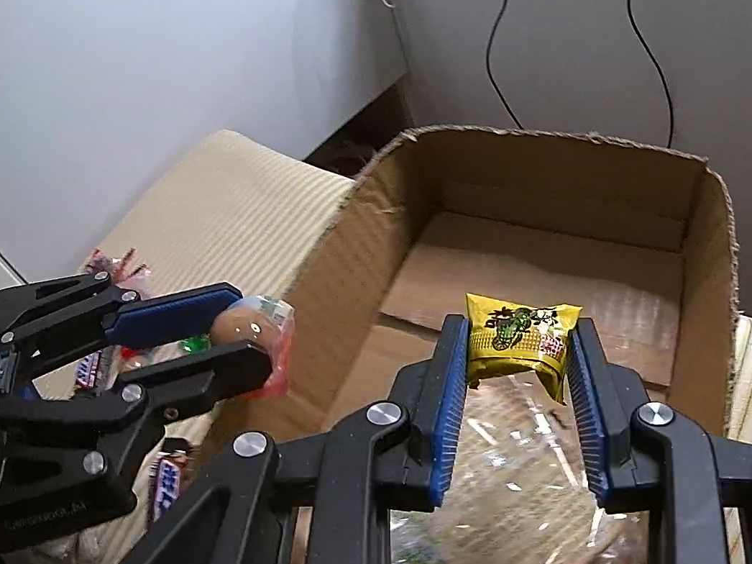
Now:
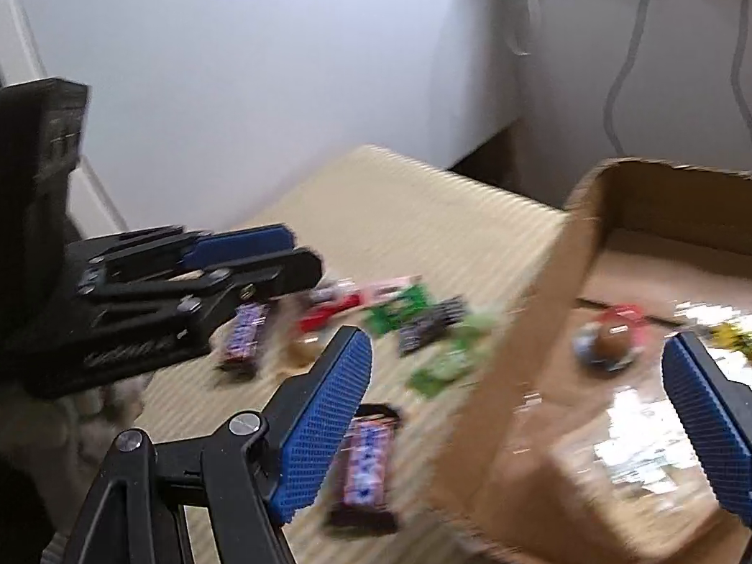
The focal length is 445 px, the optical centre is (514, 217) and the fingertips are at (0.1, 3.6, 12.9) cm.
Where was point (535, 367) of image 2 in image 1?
[323, 403]
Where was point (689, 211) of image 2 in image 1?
[524, 188]
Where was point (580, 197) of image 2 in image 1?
[356, 187]
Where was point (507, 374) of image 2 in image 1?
[280, 411]
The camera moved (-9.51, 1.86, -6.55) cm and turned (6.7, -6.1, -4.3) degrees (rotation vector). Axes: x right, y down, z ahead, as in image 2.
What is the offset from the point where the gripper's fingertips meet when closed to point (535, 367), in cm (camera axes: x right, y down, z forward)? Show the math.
In image 1: (323, 403)
Lens distortion: too large to triangulate
Depth by eye: about 24.7 cm
Right of the camera: about 1.2 cm
Down from the camera: about 8.7 cm
Offset = (right, down, depth) - fingertips = (1.2, 8.7, 24.7) - (0.1, 3.6, 12.9) = (1.1, 5.1, 11.8) cm
Between the fingers? no
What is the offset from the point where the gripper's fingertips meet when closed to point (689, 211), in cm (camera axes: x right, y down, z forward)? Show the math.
In image 1: (524, 188)
Lens distortion: too large to triangulate
Depth by eye: about 30.6 cm
Right of the camera: about 12.8 cm
Down from the camera: about -0.5 cm
Offset = (right, down, depth) - fingertips = (12.8, -0.5, 30.6) - (0.1, 3.6, 12.9) = (12.7, -4.1, 17.7) cm
Between the fingers? no
